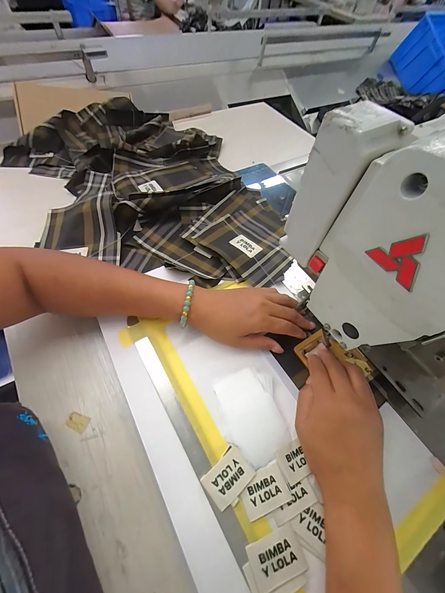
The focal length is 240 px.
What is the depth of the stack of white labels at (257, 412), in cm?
28.8
